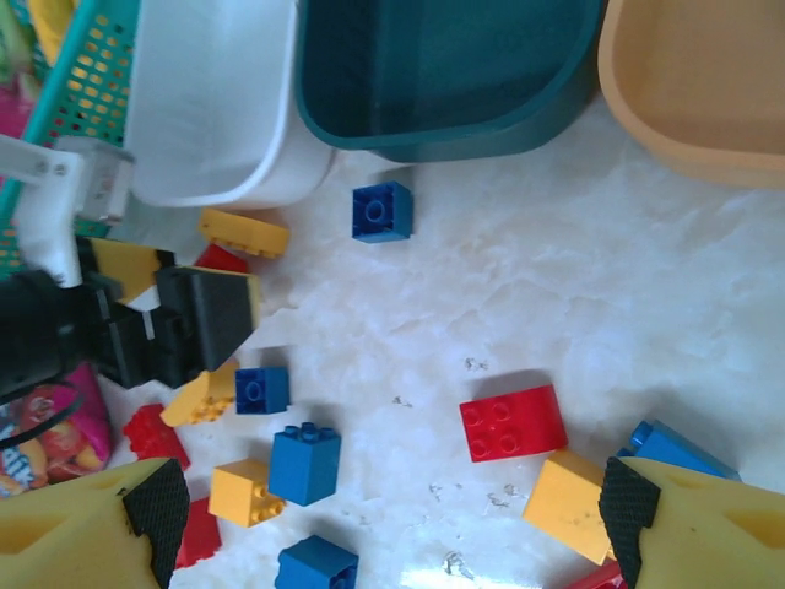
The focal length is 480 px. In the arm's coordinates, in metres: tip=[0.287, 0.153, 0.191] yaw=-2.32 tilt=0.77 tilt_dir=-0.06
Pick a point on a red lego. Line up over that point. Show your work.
Red lego: pixel (516, 423)
Going straight down, the gripper lands at: (578, 403)
Gap right in the picture ≈ -0.027 m
Gap up in the picture ≈ -0.010 m
Picture right, in the arm's axes = (cos(yaw), sin(yaw)) = (cos(-2.32), sin(-2.32)) = (-0.681, -0.732)
Picture up, in the arm's axes = (-sin(yaw), cos(yaw)) = (0.732, -0.681)
Move = gap right × picture right + gap up × picture up = -0.027 × (-0.681, -0.732) + (-0.010) × (0.732, -0.681) = (0.011, 0.027) m
Goal = tip + move = (0.287, 0.153) + (0.011, 0.027) = (0.298, 0.180) m
Distance to move = √(0.011² + 0.027²) = 0.029 m
Lined up to begin with (within 0.02 m)? 0.029 ≥ 0.02, so no
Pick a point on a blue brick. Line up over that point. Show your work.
Blue brick: pixel (303, 463)
Going straight down, the gripper lands at: (578, 403)
Gap right in the picture ≈ -0.155 m
Gap up in the picture ≈ -0.040 m
Picture right, in the arm's axes = (cos(yaw), sin(yaw)) = (cos(-2.32), sin(-2.32)) = (-0.681, -0.732)
Picture up, in the arm's axes = (-sin(yaw), cos(yaw)) = (0.732, -0.681)
Move = gap right × picture right + gap up × picture up = -0.155 × (-0.681, -0.732) + (-0.040) × (0.732, -0.681) = (0.076, 0.141) m
Goal = tip + move = (0.287, 0.153) + (0.076, 0.141) = (0.363, 0.294) m
Distance to move = √(0.076² + 0.141²) = 0.160 m
Lined up to begin with (within 0.02 m)? 0.160 ≥ 0.02, so no
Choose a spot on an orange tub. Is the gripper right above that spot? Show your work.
Orange tub: pixel (691, 68)
Going straight down, the gripper lands at: (578, 403)
Gap right in the picture ≈ 0.062 m
Gap up in the picture ≈ 0.163 m
Picture right, in the arm's axes = (cos(yaw), sin(yaw)) = (cos(-2.32), sin(-2.32)) = (-0.681, -0.732)
Picture up, in the arm's axes = (-sin(yaw), cos(yaw)) = (0.732, -0.681)
Move = gap right × picture right + gap up × picture up = 0.062 × (-0.681, -0.732) + 0.163 × (0.732, -0.681) = (0.077, -0.156) m
Goal = tip + move = (0.287, 0.153) + (0.077, -0.156) = (0.364, -0.003) m
Distance to move = √(0.077² + (-0.156)²) = 0.174 m
Lined up (within 0.02 m)? 0.174 ≥ 0.02, so no
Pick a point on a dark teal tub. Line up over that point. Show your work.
Dark teal tub: pixel (407, 80)
Going straight down, the gripper lands at: (578, 403)
Gap right in the picture ≈ -0.095 m
Gap up in the picture ≈ 0.203 m
Picture right, in the arm's axes = (cos(yaw), sin(yaw)) = (cos(-2.32), sin(-2.32)) = (-0.681, -0.732)
Picture up, in the arm's axes = (-sin(yaw), cos(yaw)) = (0.732, -0.681)
Move = gap right × picture right + gap up × picture up = -0.095 × (-0.681, -0.732) + 0.203 × (0.732, -0.681) = (0.213, -0.069) m
Goal = tip + move = (0.287, 0.153) + (0.213, -0.069) = (0.500, 0.084) m
Distance to move = √(0.213² + (-0.069)²) = 0.224 m
Lined up to begin with (within 0.02 m)? 0.224 ≥ 0.02, so no
